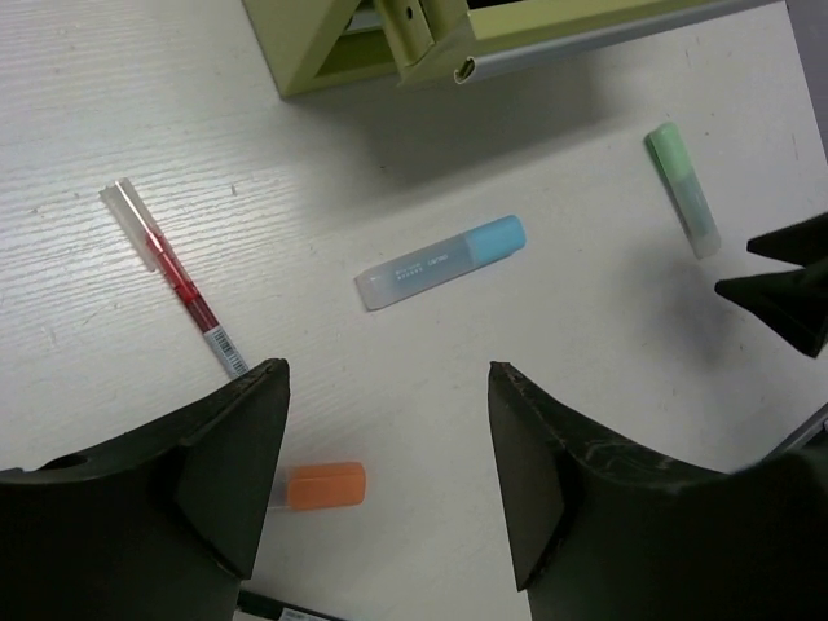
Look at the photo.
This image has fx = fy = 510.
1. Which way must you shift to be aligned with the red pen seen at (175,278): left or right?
Left.
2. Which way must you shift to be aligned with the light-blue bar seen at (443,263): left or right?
Right.
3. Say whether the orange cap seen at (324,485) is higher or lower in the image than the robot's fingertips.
Lower.
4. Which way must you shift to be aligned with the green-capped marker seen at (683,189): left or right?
Right.
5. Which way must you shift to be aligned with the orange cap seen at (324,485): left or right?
Left.
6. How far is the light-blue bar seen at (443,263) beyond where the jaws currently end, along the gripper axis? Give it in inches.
5.5 inches.
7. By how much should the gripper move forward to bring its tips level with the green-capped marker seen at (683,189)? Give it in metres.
0.263 metres.
